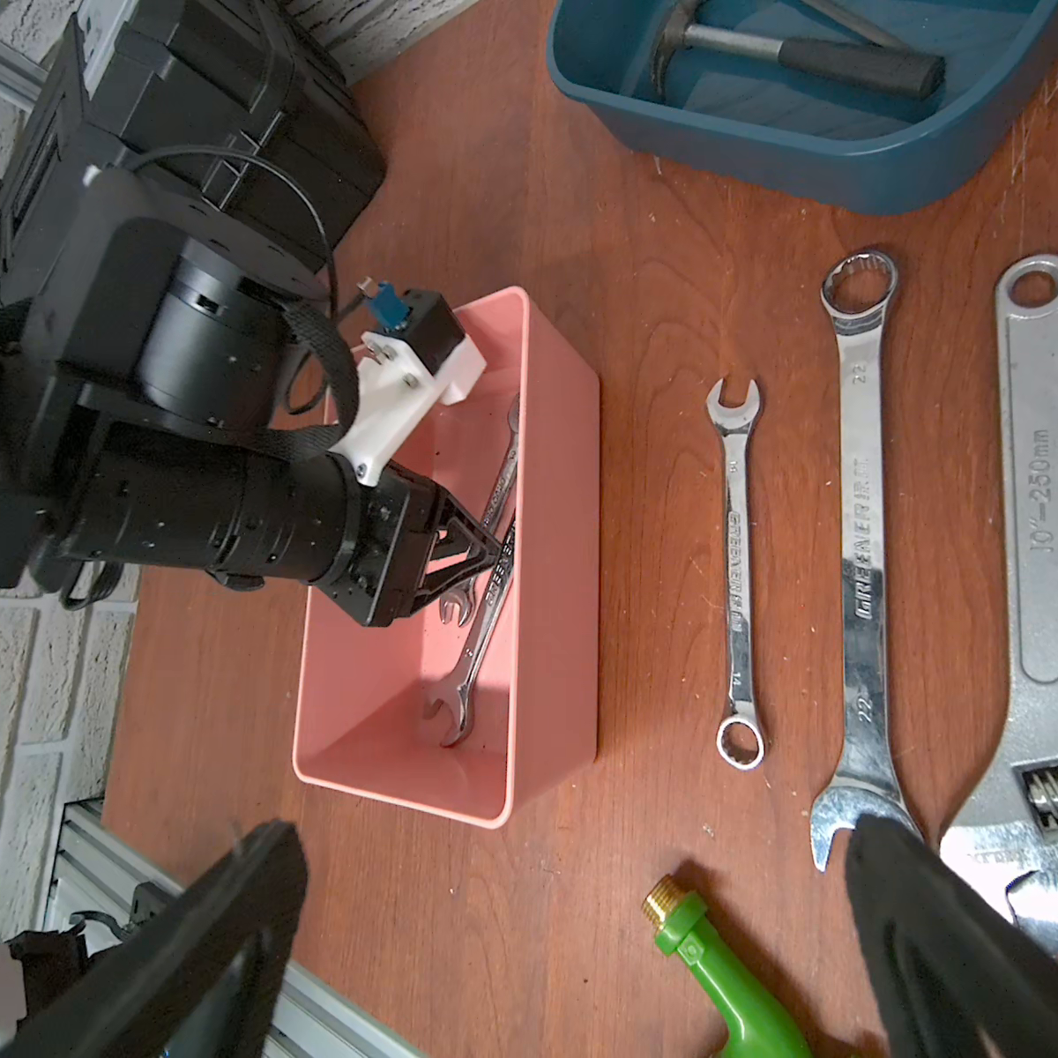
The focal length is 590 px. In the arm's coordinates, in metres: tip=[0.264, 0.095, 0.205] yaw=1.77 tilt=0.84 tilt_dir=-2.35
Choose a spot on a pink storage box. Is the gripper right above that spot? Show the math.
Pink storage box: at (560, 549)
Where the gripper would land: (831, 732)
Gap right in the picture ≈ -0.114 m
Gap up in the picture ≈ 0.078 m
Picture right, in the arm's axes = (cos(yaw), sin(yaw)) = (cos(1.77), sin(1.77)) = (-0.198, 0.980)
Picture up, in the arm's axes = (-sin(yaw), cos(yaw)) = (-0.980, -0.198)
Move = gap right * picture right + gap up * picture up = -0.114 * (-0.198, 0.980) + 0.078 * (-0.980, -0.198) = (-0.054, -0.127) m
Goal = tip + move = (0.264, 0.095) + (-0.054, -0.127) = (0.210, -0.032) m
Distance to move = sqrt((-0.054)^2 + (-0.127)^2) = 0.138 m
Lined up (within 0.02 m)? 0.138 >= 0.02, so no
